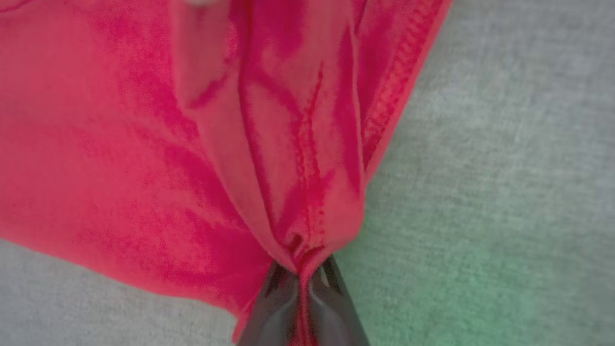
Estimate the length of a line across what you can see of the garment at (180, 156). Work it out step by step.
Physical span ≈ 9.3 cm
Edges: (180, 0), (180, 295)
Apparent span = 295 - 0 = 295 px
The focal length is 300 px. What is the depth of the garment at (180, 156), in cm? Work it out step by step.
Depth = focal length × physical span / apparent span = 300 × 9.3 / 295 = 9.5 cm
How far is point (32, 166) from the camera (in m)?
0.115
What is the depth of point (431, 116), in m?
0.082
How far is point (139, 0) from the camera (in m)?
0.091
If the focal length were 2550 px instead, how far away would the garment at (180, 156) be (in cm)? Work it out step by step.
Depth = focal length × physical span / apparent span = 2550 × 9.3 / 295 = 80.4 cm
